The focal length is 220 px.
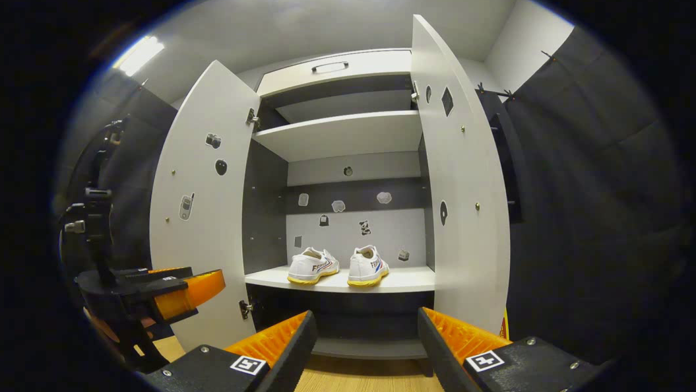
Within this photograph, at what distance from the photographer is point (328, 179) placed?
775 millimetres

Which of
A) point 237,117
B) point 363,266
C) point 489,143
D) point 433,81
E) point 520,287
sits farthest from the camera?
point 520,287

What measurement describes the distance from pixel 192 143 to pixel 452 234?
0.52 meters

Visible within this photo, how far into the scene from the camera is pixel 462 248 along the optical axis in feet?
0.73

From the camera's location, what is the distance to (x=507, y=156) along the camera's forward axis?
78.7cm

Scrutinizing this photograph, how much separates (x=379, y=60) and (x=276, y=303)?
0.93 meters

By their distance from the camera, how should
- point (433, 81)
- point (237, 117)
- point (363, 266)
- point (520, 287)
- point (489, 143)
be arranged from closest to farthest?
1. point (489, 143)
2. point (433, 81)
3. point (363, 266)
4. point (237, 117)
5. point (520, 287)

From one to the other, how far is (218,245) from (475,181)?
0.51 m

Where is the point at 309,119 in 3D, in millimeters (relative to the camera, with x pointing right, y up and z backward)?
(-156, 343, -772)

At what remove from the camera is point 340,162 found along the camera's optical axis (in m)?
0.78

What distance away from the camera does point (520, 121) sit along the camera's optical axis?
78.2 cm

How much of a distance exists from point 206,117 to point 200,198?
8.22 inches

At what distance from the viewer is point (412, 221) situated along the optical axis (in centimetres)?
68.0

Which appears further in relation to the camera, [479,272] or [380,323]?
[380,323]

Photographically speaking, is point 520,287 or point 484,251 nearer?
point 484,251

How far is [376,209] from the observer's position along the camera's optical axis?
71.5cm

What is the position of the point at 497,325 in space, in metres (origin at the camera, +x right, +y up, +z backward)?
(0.130, -0.127, -0.116)

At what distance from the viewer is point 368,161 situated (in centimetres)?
75.9

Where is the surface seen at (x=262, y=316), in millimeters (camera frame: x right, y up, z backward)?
(-264, -393, -491)

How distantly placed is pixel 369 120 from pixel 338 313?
0.68 meters

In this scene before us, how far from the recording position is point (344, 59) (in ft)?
1.80

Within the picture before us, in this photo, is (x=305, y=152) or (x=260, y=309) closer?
(x=260, y=309)

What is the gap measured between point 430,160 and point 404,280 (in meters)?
0.31
